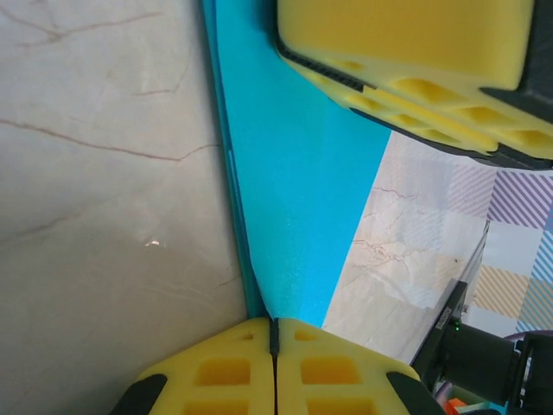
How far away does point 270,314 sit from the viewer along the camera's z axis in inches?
3.72

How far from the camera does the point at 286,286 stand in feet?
0.323

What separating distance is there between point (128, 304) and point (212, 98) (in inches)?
1.63

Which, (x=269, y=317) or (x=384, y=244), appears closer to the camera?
(x=269, y=317)

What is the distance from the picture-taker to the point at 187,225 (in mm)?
68

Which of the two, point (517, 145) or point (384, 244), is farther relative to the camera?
point (384, 244)

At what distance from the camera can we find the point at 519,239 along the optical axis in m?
0.560

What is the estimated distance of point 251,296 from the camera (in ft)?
0.289

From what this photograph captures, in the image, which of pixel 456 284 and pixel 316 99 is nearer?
pixel 316 99

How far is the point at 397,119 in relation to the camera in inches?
3.54

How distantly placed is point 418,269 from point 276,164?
0.191 metres

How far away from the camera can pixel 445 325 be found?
13.58 inches

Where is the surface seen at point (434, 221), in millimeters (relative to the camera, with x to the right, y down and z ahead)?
(115, 9, 240)

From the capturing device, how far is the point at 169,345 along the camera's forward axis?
0.071m

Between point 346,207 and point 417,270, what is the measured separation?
0.144 metres

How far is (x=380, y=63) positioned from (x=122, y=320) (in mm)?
62

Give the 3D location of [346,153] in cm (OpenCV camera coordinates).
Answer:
(2.4, -1.8, 10.8)

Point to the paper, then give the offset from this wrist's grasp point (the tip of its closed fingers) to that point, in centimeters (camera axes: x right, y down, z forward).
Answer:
[294, 173], offset (0.5, -4.4, -0.3)
